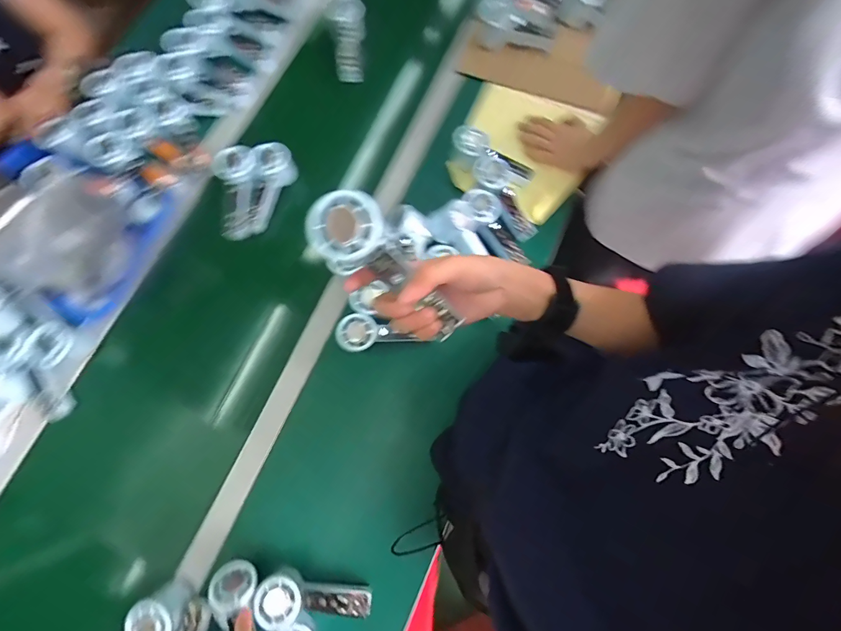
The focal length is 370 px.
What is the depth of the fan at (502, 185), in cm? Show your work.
Endpoints: (480, 156), (536, 233)
True size ~ 16.7 cm
Size in the image = sqrt((536 - 480)**2 + (233 - 156)**2) = 95 px
Depth = focal length * true size / size in the image = 370 * 16.7 / 95 = 65.0 cm
